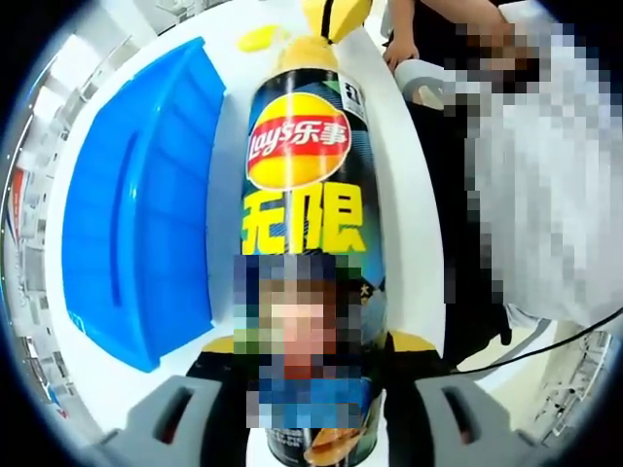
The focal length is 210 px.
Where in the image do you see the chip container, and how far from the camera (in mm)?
[309,243], 64 mm

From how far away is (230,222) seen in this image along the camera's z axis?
0.136 meters

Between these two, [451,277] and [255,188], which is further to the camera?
[451,277]

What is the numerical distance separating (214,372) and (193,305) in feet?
0.202

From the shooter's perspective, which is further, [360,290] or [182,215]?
[182,215]

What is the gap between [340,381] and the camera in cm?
5.8

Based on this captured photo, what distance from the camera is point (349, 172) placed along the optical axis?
6.9 centimetres

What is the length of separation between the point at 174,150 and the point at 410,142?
16.3 centimetres

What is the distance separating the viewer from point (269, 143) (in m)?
0.070

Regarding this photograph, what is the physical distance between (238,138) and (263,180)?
0.346ft

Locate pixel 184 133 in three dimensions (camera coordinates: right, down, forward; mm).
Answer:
(-88, -68, 100)

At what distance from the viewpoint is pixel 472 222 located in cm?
19.5

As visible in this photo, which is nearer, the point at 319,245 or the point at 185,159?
the point at 319,245

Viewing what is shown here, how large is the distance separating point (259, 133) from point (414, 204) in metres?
0.107

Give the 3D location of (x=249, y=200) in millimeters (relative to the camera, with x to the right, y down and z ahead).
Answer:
(-26, -14, 74)

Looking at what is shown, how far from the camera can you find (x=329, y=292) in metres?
0.061

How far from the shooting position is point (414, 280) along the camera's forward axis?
123mm

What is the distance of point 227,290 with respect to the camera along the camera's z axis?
130 mm
